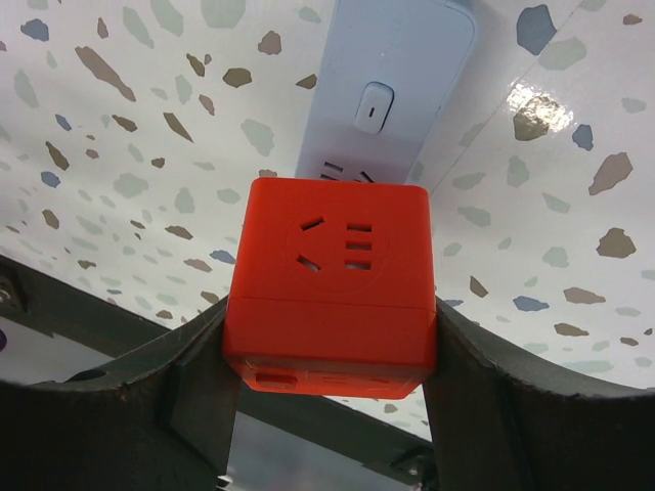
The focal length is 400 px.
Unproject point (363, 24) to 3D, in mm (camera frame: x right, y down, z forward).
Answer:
(9, -69, 122)

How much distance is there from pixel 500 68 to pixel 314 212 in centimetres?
8.8

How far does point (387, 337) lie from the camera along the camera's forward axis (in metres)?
0.110

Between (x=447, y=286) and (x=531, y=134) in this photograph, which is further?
(x=447, y=286)

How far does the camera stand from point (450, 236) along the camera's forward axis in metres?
0.207

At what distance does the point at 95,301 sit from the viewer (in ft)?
1.189

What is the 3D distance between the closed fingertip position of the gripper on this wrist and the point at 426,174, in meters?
0.077

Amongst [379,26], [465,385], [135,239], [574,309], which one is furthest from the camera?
[135,239]

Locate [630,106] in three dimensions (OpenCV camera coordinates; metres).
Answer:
(0.106, -0.052, 0.143)

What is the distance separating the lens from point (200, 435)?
0.311 ft

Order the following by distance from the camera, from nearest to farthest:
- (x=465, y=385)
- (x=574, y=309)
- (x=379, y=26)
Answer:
(x=465, y=385) < (x=379, y=26) < (x=574, y=309)

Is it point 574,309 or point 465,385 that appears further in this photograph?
point 574,309

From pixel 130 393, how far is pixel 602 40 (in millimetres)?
167

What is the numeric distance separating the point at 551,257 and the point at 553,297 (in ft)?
0.101

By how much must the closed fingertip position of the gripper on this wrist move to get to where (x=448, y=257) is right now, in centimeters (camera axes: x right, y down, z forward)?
(6.2, -1.5, 6.8)

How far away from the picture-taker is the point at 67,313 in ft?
1.282

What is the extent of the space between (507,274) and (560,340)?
66 mm

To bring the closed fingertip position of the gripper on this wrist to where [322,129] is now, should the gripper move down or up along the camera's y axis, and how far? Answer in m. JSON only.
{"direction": "up", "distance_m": 0.064}

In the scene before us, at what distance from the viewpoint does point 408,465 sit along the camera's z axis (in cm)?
41.7

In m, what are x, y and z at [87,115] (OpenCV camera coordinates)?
(-0.132, -0.073, 0.211)

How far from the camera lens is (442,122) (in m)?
0.165

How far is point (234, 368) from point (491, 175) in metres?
0.133

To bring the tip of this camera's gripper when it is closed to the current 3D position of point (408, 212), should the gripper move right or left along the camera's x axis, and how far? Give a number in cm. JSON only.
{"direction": "right", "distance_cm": 2.4}

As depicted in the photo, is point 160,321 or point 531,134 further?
point 160,321

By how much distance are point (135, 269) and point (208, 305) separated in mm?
61

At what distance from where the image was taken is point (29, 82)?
0.205 metres

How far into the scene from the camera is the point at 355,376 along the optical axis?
0.119 metres
